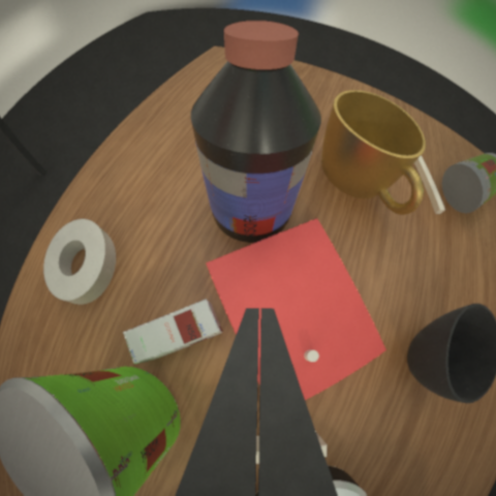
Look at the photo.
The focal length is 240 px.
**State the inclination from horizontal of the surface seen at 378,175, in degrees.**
87 degrees

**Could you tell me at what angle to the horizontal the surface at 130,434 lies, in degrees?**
90 degrees

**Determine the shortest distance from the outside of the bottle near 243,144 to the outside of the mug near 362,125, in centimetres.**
4 cm

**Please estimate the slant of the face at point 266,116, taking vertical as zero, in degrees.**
36 degrees

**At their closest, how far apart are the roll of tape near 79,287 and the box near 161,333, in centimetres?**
5 cm

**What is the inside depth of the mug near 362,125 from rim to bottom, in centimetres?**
6 cm

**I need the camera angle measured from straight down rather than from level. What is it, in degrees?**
21 degrees

